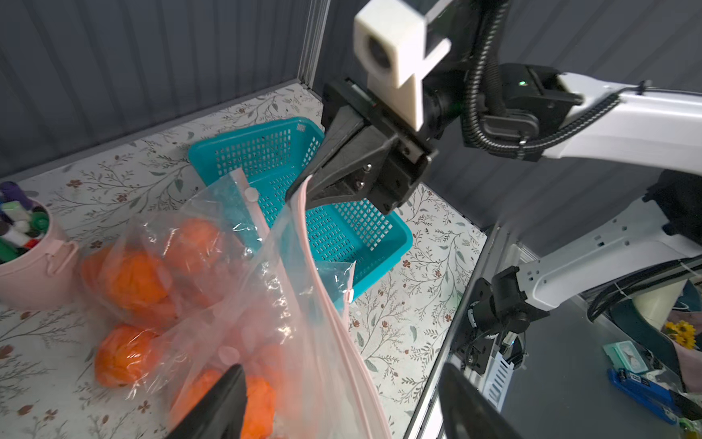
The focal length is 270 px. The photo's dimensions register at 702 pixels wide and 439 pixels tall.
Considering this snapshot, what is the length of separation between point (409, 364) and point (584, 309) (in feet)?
1.789

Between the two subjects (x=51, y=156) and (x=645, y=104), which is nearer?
(x=645, y=104)

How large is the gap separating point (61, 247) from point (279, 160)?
1.228ft

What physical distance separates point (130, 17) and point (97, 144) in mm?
235

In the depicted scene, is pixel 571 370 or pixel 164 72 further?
pixel 571 370

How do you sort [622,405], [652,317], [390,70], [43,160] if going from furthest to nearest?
[652,317], [622,405], [43,160], [390,70]

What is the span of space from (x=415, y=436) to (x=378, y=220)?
1.104ft

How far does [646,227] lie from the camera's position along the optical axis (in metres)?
0.329

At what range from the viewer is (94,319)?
14.01 inches

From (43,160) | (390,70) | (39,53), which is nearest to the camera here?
(390,70)

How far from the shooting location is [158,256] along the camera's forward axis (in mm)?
299

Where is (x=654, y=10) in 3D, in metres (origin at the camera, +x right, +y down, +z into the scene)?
(0.476, -0.308, 0.448)

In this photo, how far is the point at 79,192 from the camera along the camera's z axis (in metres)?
0.439

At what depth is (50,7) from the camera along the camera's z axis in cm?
36.3

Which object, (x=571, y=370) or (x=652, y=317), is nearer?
(x=571, y=370)

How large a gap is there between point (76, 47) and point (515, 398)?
0.929 meters

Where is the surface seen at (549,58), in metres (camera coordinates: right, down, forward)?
(0.386, -0.294, 0.547)

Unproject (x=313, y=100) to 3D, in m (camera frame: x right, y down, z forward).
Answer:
(-0.115, -0.334, 0.813)

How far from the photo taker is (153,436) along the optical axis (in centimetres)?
31.5

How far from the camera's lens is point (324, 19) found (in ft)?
2.527

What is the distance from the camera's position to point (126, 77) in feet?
1.604

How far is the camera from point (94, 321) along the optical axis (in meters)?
0.354

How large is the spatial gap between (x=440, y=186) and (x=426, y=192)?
86mm
